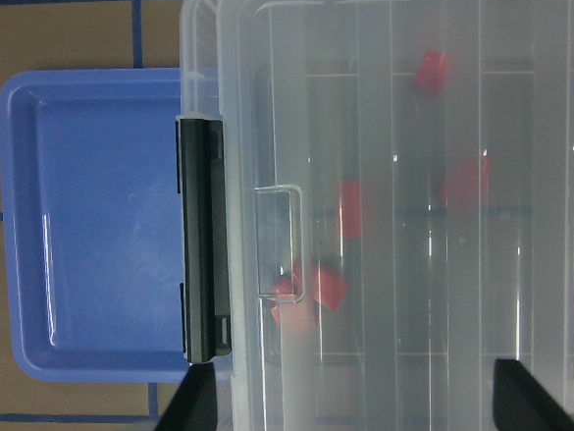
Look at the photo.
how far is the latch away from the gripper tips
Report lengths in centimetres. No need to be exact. Close to 20 cm.
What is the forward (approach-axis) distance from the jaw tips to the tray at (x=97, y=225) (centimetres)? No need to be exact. Around 34 cm to go.
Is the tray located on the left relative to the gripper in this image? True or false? True
